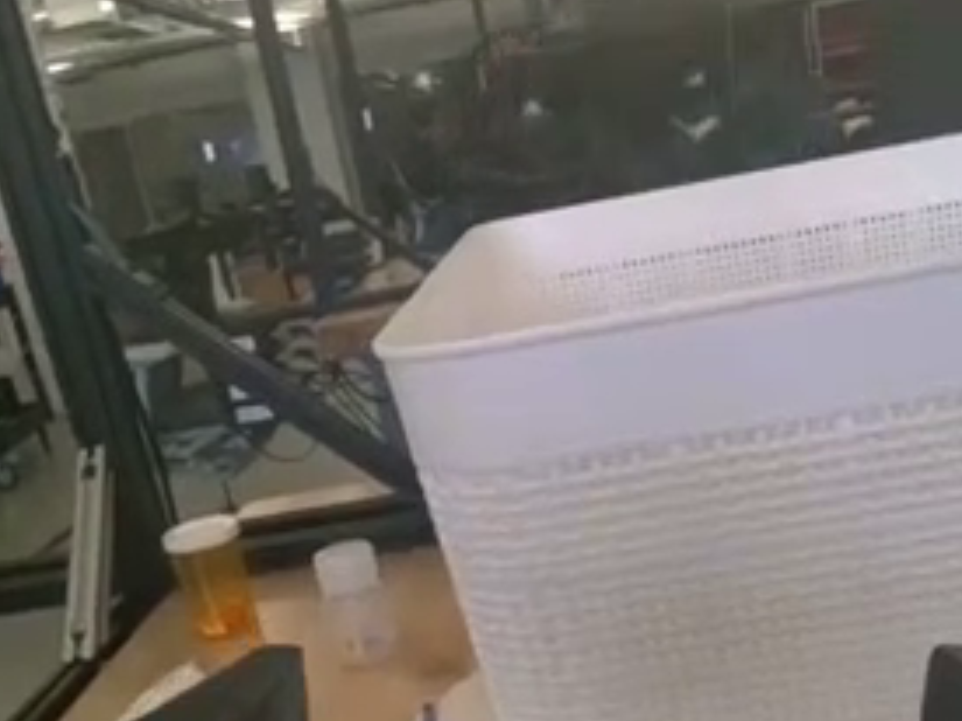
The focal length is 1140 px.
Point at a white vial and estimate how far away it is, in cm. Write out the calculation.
Pixel: (362, 614)
Opposite edges: (336, 543), (374, 663)
Size in pixels = √((374 − 336)² + (663 − 543)²) = 126 px
True size ≈ 6.9 cm
Depth = focal length × true size / size in pixels = 1140 × 6.9 / 126 = 62.4 cm
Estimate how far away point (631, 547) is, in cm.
22.1
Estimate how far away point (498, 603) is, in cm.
22.3
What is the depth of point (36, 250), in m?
0.719
